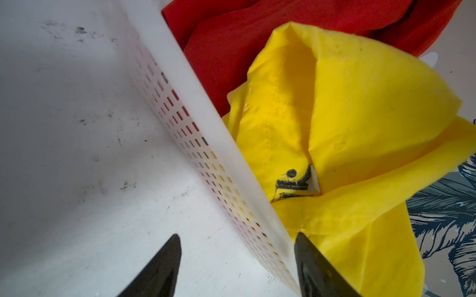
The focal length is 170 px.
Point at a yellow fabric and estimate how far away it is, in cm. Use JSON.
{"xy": [339, 104], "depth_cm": 10.2}
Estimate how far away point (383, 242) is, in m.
0.13
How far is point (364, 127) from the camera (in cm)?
11.1
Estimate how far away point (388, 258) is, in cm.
12.6
